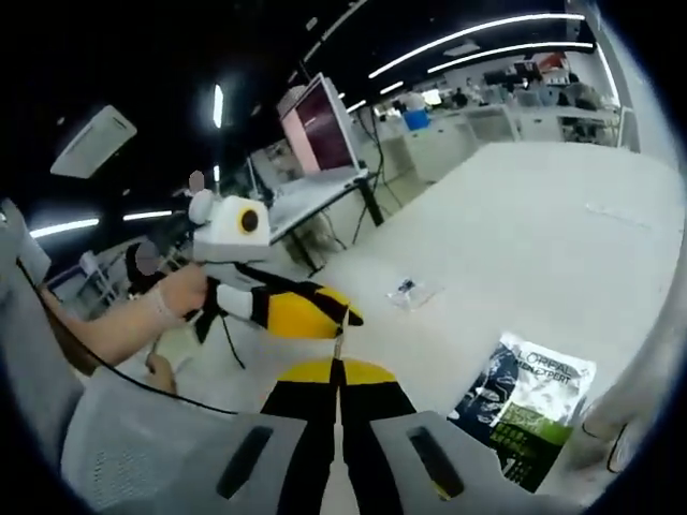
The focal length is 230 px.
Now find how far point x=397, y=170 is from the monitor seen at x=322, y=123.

The distance is about 125.6 in.

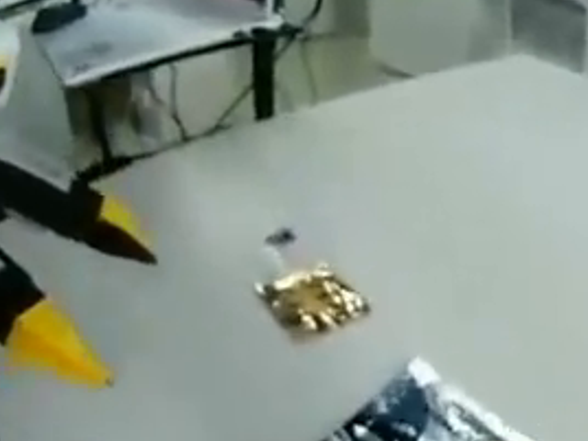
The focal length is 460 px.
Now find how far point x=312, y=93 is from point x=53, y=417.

The distance is about 98.7 in.

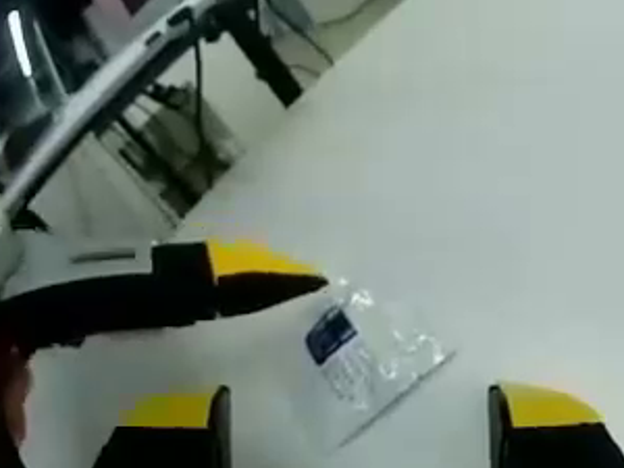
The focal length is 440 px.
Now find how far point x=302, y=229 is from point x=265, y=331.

The distance is about 2.6 in.

